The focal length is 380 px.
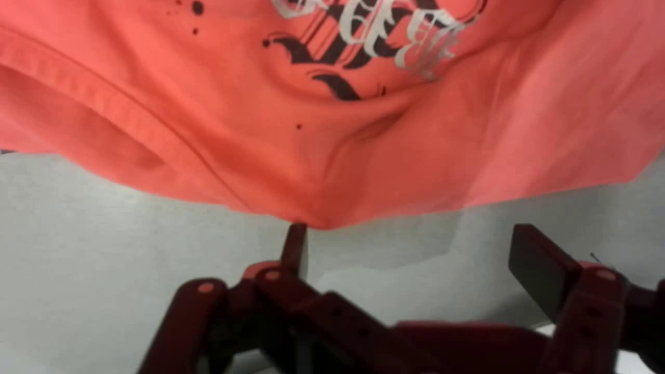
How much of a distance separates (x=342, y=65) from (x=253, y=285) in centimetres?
9.1

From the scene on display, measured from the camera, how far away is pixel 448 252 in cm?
22.3

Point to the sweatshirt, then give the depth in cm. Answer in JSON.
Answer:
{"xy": [233, 114], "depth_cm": 15.3}

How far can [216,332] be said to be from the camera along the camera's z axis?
0.099 m

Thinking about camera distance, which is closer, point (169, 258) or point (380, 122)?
point (380, 122)

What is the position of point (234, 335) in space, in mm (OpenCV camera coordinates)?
(-30, 44, 113)

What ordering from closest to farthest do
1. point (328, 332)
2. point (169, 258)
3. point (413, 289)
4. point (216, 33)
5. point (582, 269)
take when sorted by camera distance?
point (328, 332) → point (582, 269) → point (216, 33) → point (169, 258) → point (413, 289)

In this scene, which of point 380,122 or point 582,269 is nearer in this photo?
point 582,269

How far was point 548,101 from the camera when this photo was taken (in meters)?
0.145

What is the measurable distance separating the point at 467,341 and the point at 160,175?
129mm

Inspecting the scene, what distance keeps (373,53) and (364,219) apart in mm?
69

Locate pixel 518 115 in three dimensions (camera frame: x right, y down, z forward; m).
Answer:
(0.070, -0.028, 0.146)

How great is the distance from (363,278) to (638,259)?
0.171 m

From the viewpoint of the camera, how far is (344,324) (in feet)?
0.287

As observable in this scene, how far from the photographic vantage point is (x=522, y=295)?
24.9 centimetres

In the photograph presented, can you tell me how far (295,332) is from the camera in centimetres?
9.7

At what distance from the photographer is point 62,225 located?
0.193m

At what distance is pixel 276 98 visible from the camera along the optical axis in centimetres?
15.2
